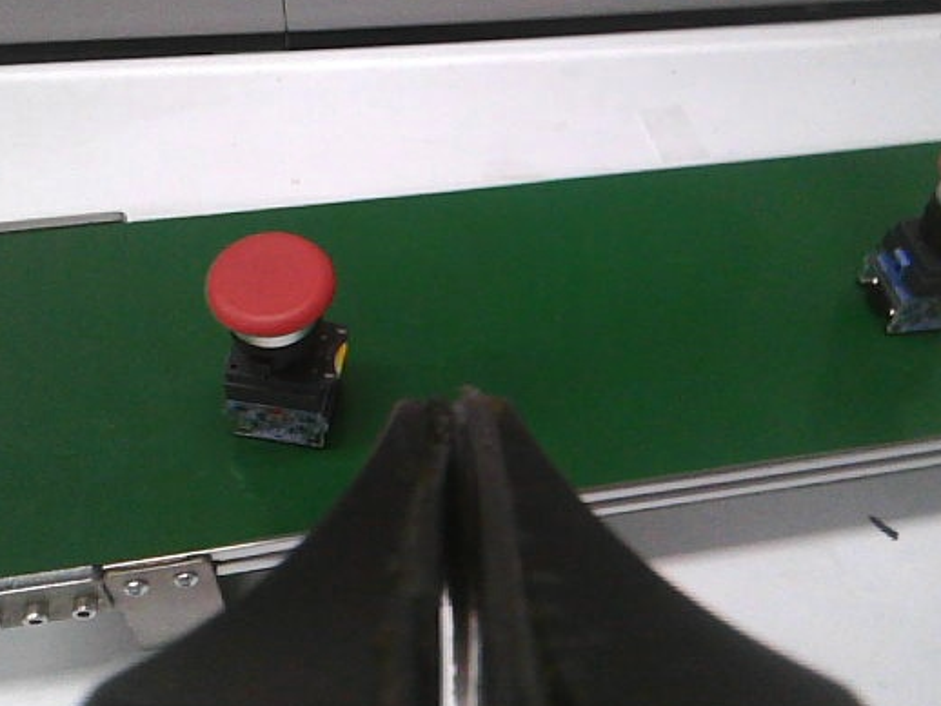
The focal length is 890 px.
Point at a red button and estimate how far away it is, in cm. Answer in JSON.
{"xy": [273, 280], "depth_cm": 27.2}
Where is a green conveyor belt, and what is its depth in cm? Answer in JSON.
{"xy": [673, 322], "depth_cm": 35.6}
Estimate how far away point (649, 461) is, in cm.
31.5
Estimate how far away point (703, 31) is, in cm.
60.6
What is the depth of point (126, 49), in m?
0.557
